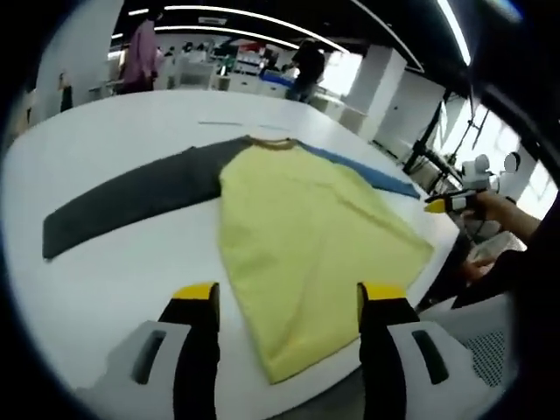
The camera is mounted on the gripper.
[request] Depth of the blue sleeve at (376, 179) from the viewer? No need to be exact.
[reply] 46 centimetres
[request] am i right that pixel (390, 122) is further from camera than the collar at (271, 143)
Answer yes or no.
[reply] yes
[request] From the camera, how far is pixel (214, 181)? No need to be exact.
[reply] 26 centimetres
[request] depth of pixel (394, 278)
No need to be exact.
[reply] 22 centimetres
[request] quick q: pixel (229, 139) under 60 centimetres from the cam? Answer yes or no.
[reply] yes
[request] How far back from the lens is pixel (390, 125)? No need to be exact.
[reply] 419 centimetres
